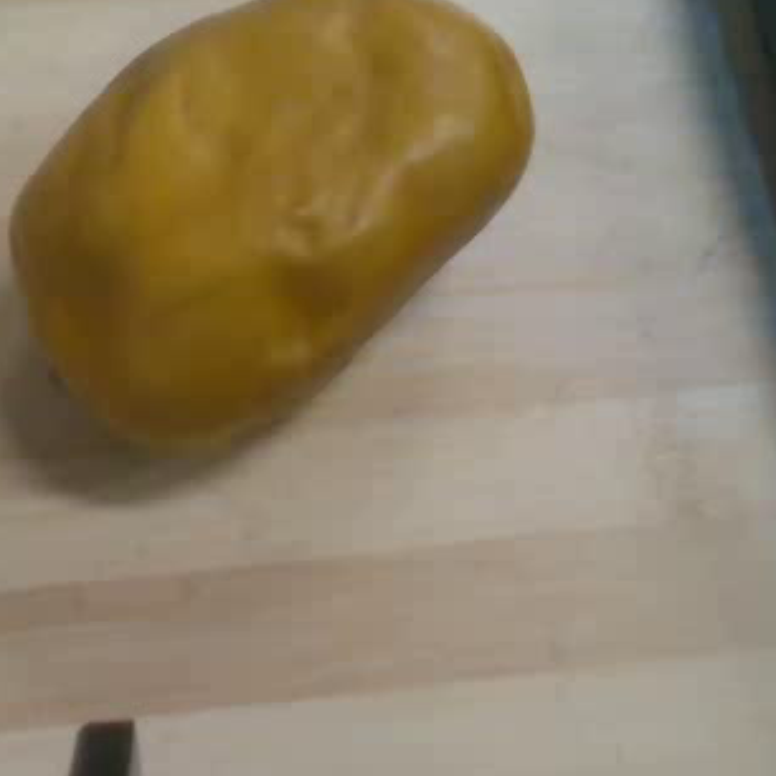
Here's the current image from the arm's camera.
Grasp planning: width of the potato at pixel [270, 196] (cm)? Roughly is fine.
6 centimetres.
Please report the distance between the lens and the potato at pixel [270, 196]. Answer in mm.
231 millimetres.
